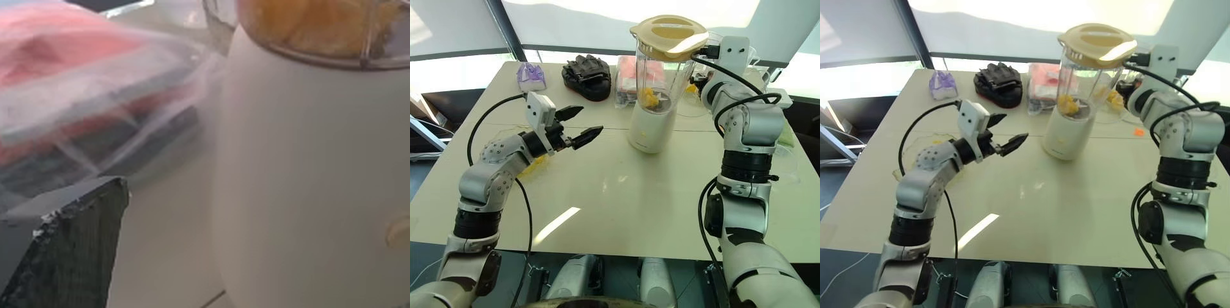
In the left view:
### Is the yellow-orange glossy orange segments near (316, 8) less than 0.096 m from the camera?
no

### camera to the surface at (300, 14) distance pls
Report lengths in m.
0.231 m

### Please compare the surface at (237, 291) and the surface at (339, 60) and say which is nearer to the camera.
the surface at (339, 60)

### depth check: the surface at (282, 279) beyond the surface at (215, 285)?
no

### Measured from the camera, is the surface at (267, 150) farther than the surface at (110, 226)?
yes

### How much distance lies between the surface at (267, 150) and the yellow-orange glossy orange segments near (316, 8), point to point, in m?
0.067 m

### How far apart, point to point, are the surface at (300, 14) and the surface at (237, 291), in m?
0.147 m

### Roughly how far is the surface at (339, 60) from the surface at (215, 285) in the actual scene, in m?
0.169 m

